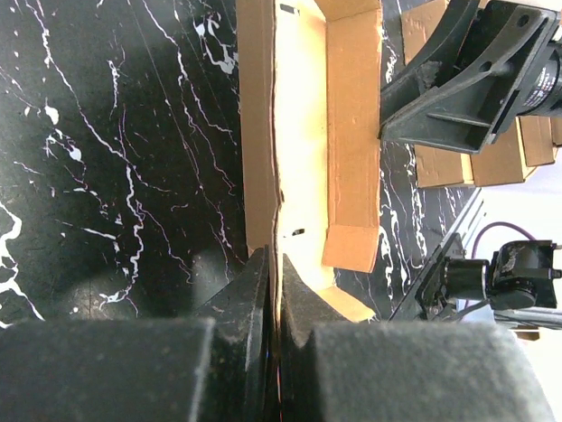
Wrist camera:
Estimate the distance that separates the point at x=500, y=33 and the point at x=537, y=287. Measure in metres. ~0.351 metres
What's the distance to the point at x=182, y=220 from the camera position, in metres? I'd estimate 0.231 metres.
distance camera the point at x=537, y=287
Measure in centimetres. The camera is 45.1 centimetres from the point at x=537, y=287.
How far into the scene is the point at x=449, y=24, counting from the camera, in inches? About 11.1 inches from the camera.
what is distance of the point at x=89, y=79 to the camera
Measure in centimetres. The camera is 19.4 centimetres from the point at x=89, y=79.
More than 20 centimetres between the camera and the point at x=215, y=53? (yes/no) Yes.
